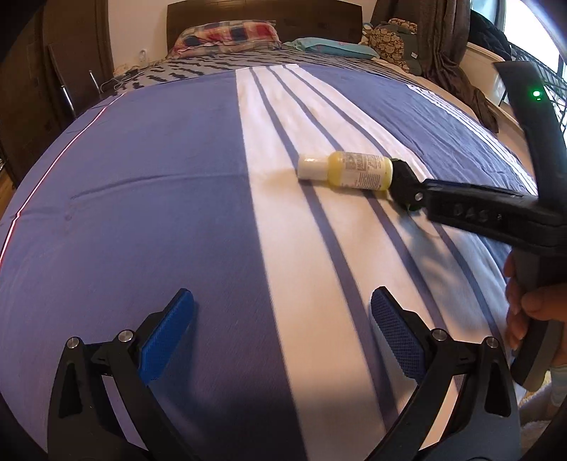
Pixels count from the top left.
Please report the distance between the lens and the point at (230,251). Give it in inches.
5.5 inches.
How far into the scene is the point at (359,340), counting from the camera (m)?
About 0.104 metres from the camera.
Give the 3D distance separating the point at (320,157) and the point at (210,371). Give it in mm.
Estimated: 172 millimetres.
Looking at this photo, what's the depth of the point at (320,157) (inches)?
About 6.9 inches.
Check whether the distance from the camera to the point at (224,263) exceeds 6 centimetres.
Yep
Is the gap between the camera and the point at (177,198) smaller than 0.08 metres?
Nope
